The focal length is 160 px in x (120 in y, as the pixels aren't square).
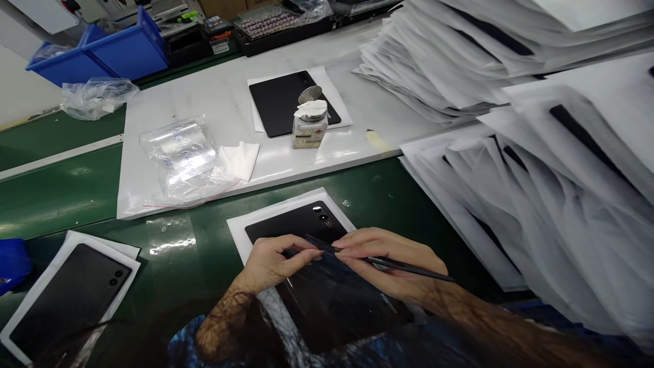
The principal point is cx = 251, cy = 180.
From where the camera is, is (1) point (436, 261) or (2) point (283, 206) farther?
(2) point (283, 206)

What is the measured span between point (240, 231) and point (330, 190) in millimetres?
203

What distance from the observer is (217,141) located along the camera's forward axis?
373mm

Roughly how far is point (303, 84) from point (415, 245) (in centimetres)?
45.4

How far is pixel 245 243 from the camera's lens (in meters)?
0.29

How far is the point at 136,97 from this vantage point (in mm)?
529

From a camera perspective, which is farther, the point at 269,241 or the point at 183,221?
the point at 183,221

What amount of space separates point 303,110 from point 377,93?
0.882 ft

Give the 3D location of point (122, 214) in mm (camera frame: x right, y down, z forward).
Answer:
(-274, 95, 344)

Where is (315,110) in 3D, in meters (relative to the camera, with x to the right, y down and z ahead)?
(0.089, -0.129, 0.225)

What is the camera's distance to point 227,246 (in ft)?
1.04

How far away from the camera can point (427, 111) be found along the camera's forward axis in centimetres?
30.6

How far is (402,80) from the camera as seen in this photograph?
312mm

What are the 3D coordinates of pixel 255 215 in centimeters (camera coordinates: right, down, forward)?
(0.9, 8.7, 30.4)

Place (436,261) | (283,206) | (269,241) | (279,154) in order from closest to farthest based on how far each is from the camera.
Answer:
(436,261) < (269,241) < (283,206) < (279,154)

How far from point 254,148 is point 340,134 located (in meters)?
0.18

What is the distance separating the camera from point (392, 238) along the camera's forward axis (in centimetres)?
16.0

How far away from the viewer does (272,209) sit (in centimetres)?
30.6

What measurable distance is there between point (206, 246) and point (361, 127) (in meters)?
0.44

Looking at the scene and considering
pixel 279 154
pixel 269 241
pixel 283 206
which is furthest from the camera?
pixel 279 154

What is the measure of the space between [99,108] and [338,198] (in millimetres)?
801

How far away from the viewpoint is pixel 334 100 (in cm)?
35.2

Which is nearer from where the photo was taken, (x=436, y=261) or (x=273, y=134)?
(x=436, y=261)
